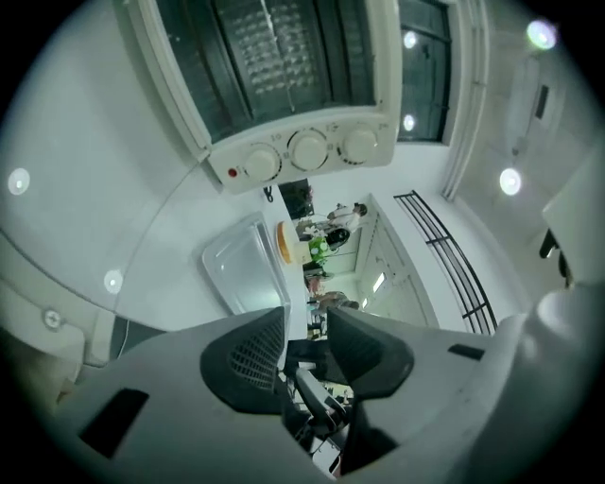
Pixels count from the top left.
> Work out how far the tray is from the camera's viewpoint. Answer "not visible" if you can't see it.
Around 229 millimeters.
